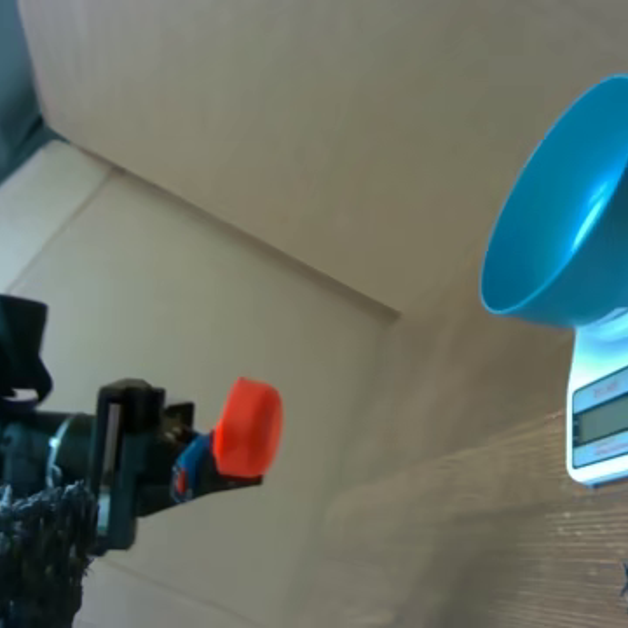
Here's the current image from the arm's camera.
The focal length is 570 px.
Would cropping away the right half of this picture keep the bowl seen at (592, 229) in view?
(a) no (b) yes
a

Splitting the photo down the middle, which half would be safe to throw away if the bowl seen at (592, 229) is needed, right or left?
(a) left (b) right
a

